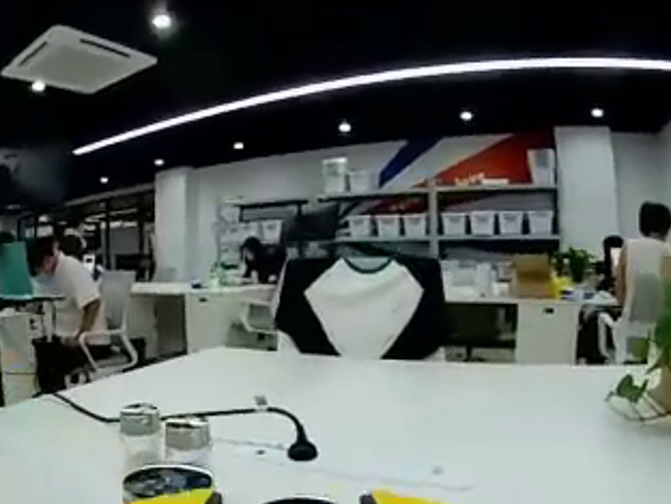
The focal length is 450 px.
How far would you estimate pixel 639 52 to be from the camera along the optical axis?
128.05 inches

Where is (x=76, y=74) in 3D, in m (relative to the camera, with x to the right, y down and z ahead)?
(-1.950, -1.427, 2.911)

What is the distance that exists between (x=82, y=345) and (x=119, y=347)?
0.832 feet

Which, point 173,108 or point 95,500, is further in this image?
point 173,108

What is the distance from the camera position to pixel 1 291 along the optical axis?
1.595m

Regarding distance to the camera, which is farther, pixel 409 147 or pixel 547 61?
pixel 409 147

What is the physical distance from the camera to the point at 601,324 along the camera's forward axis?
2.349 m

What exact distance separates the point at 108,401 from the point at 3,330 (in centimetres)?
159.6

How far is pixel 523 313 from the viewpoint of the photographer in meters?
2.613

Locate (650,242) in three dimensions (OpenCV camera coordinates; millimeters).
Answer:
(1733, -91, 2055)

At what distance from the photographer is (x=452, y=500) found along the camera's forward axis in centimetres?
40.1

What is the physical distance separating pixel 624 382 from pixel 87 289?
251.0cm

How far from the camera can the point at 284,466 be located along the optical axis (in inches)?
19.33

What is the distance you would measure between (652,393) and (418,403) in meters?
0.434

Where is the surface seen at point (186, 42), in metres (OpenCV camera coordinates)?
(-1.177, -1.752, 3.312)

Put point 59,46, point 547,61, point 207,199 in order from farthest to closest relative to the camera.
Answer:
point 207,199, point 547,61, point 59,46

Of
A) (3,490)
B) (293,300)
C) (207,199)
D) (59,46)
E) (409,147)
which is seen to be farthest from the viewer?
(207,199)

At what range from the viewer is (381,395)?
788 mm

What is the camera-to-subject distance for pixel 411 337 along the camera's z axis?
3.849 ft

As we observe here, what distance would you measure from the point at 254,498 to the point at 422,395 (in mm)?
440

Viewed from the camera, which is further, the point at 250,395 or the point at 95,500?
the point at 250,395

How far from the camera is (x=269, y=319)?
3.482m

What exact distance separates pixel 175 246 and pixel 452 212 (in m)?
3.444
